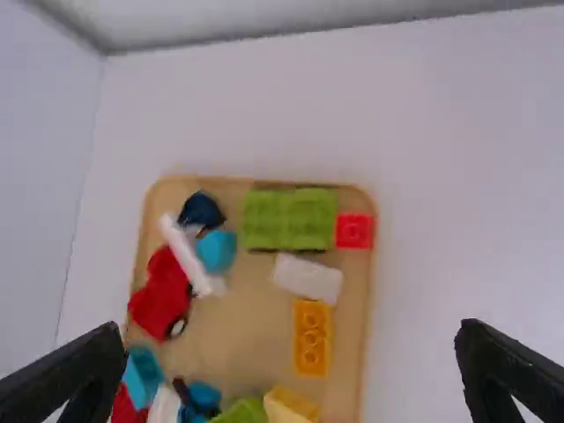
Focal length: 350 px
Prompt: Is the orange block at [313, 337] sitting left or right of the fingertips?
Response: Right.

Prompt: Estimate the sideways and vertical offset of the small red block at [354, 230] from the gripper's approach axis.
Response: Right by 5.7 cm / down by 7.4 cm.

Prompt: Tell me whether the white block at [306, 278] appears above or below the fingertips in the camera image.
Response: Above.

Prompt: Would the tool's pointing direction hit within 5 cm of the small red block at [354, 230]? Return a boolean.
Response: False

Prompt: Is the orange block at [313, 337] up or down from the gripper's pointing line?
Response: Down.

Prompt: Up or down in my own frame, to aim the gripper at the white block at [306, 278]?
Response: Down.

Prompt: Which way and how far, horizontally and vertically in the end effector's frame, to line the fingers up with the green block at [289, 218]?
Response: Left by 0.1 cm / down by 7.2 cm.

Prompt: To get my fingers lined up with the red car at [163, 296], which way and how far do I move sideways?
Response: Left by 13.1 cm.

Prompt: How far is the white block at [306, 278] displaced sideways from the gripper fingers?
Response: Right by 1.5 cm.

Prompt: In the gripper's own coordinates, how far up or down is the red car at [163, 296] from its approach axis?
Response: Down by 15.9 cm.

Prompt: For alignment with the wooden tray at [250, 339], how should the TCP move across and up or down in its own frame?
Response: Left by 4.0 cm / down by 19.2 cm.

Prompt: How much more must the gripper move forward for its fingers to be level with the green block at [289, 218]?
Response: 21.7 cm.

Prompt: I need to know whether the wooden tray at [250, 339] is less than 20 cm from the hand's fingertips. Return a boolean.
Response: False

